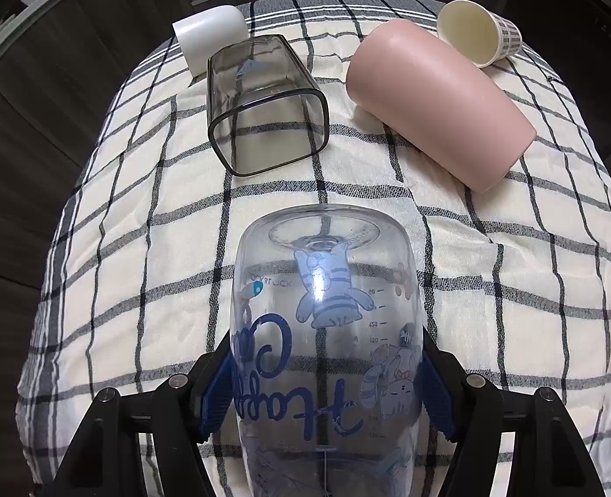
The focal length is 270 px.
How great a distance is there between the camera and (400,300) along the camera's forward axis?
7.5cm

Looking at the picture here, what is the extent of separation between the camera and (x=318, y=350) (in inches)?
2.59

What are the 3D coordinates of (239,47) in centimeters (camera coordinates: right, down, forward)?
(-4.9, -13.8, 14.4)

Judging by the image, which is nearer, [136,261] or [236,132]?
[136,261]

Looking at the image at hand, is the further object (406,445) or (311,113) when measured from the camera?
(311,113)

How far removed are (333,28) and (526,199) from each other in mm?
261

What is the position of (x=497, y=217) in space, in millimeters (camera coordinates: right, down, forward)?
(121, -21, 139)

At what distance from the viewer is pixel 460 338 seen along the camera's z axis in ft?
0.395

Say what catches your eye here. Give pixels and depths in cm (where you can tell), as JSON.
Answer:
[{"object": "clear printed cup", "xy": [327, 337]}, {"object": "smoky square tumbler", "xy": [265, 104]}, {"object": "paper cup", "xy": [476, 34]}, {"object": "pink cup", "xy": [440, 104], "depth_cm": 11.3}, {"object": "white cup", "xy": [211, 37]}]

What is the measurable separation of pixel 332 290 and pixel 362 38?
0.276 meters

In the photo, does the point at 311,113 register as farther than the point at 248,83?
Yes

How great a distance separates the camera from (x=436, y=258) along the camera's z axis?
0.135 meters

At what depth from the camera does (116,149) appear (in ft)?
0.684

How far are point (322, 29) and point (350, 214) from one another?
276 mm

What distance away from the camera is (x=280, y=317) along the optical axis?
71 mm

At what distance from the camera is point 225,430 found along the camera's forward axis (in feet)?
0.395

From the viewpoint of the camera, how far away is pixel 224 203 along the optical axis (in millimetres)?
167

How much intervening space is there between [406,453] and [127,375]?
17.1cm
